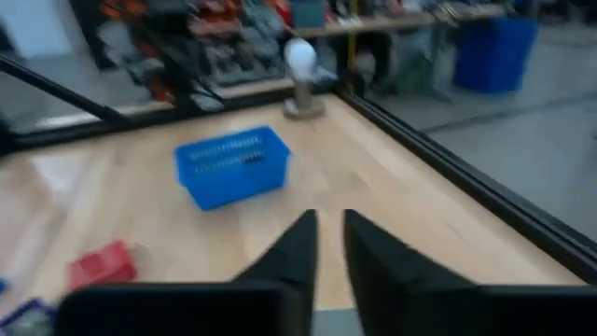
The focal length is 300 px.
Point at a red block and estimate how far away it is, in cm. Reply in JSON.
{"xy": [104, 266], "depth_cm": 32.1}
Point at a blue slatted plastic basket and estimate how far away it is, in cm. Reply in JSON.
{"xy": [229, 153], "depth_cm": 50.6}
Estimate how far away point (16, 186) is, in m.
0.531
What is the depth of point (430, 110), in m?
2.827
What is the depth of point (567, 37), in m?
4.324
